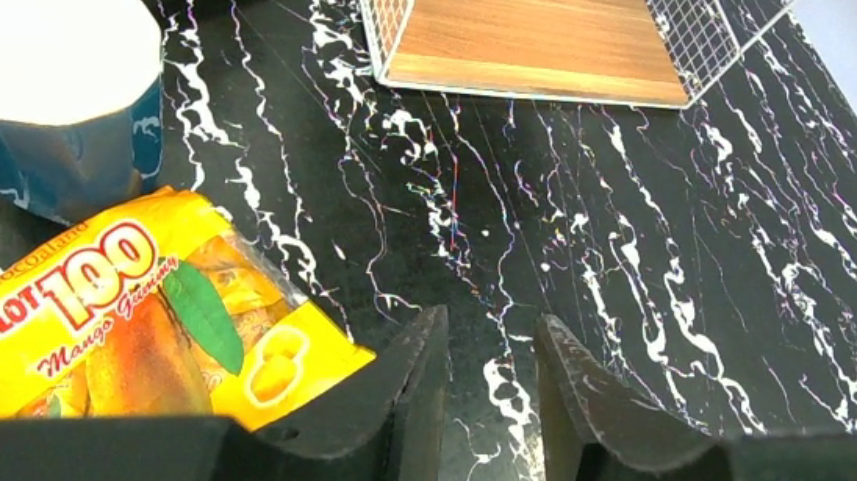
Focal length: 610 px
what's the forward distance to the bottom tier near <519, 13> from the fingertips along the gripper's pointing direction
41.1 centimetres more.
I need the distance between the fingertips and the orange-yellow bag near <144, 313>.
My estimate: 18.7 centimetres.
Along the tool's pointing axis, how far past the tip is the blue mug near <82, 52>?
That'd be 13.3 centimetres.
